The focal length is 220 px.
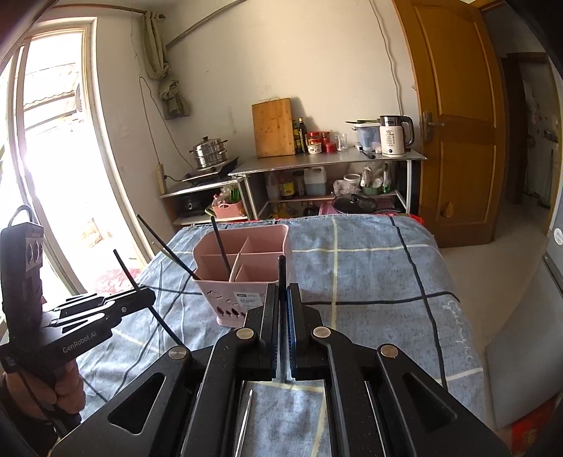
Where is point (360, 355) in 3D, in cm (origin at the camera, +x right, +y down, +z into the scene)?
(2.9, 4.4, 6.7)

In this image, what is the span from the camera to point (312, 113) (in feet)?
4.631

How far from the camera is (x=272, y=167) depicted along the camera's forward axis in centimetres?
127.3

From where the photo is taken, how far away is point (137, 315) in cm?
39.6

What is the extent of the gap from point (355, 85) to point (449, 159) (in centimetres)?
83.4

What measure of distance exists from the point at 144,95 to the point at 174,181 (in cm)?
80.0

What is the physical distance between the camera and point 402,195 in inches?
51.66

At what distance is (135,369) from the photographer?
0.272 meters

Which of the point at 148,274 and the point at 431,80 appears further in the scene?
the point at 431,80

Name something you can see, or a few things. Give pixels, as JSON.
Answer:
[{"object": "metal utensil", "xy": [244, 422]}]

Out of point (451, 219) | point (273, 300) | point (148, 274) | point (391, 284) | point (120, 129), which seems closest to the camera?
point (273, 300)

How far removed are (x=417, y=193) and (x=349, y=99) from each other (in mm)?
820

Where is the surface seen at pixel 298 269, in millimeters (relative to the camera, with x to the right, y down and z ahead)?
(38, 70, 449)

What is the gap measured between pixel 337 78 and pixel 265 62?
22.11 inches

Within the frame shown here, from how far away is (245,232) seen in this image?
35.4cm

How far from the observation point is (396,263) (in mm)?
393

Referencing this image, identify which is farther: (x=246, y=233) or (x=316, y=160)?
(x=316, y=160)

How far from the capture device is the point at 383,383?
0.173 ft
